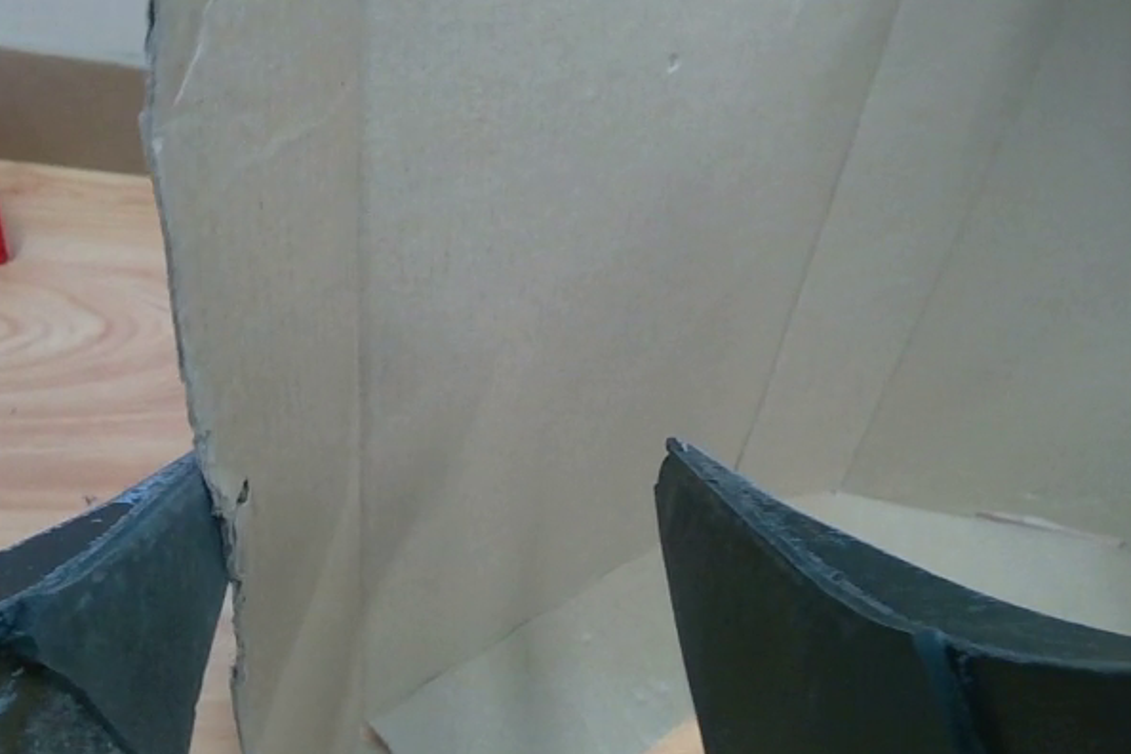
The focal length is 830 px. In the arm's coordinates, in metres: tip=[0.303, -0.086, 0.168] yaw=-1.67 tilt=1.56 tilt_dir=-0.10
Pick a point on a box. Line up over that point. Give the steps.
Box: at (31, 21)
Going straight down, the gripper lands at: (328, 700)
Error right in the picture ≈ -0.151 m
Error up in the picture ≈ 0.221 m
Picture right, in the arm's axes = (cos(yaw), sin(yaw)) = (cos(-1.67), sin(-1.67)) = (-0.099, -0.995)
Picture up, in the arm's axes = (-sin(yaw), cos(yaw)) = (0.995, -0.099)
Move = error right * picture right + error up * picture up = -0.151 * (-0.099, -0.995) + 0.221 * (0.995, -0.099) = (0.235, 0.128) m
Target = tip + move = (0.303, -0.086) + (0.235, 0.128) = (0.538, 0.042) m
Distance to move = sqrt(0.235^2 + 0.128^2) = 0.268 m
Already lined up (within 0.02 m)? 0.268 >= 0.02, so no
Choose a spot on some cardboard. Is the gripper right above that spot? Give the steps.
Cardboard: at (905, 130)
Going straight down, the gripper lands at: (328, 700)
Error right in the picture ≈ 0.148 m
Error up in the picture ≈ 0.143 m
Picture right, in the arm's axes = (cos(yaw), sin(yaw)) = (cos(-1.67), sin(-1.67)) = (-0.099, -0.995)
Picture up, in the arm's axes = (-sin(yaw), cos(yaw)) = (0.995, -0.099)
Move = error right * picture right + error up * picture up = 0.148 * (-0.099, -0.995) + 0.143 * (0.995, -0.099) = (0.128, -0.161) m
Target = tip + move = (0.303, -0.086) + (0.128, -0.161) = (0.431, -0.247) m
Distance to move = sqrt(0.128^2 + (-0.161)^2) = 0.206 m
Lined up (within 0.02 m)? 0.206 >= 0.02, so no
